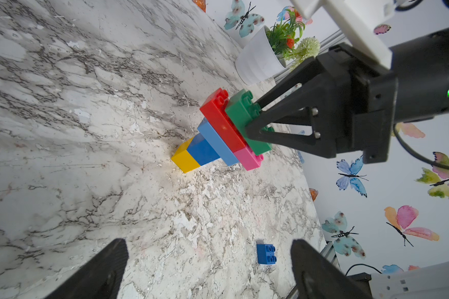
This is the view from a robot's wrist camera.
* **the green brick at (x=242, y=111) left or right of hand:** right
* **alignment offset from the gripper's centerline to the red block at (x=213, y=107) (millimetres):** right: 6 and up: 45
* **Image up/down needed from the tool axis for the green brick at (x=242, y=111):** up
